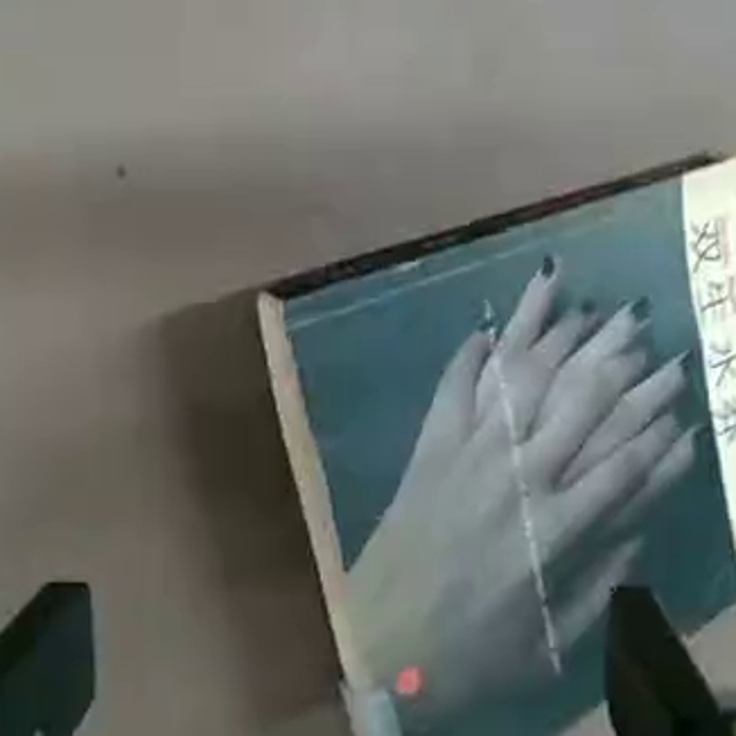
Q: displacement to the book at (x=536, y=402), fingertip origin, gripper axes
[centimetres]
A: 4.8 centimeters right, 0.9 centimeters up, 11.7 centimeters forward.
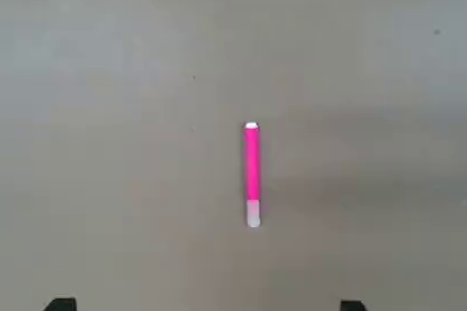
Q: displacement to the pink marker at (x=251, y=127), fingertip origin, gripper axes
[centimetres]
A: 2.2 centimeters right, 4.3 centimeters up, 40.4 centimeters forward.
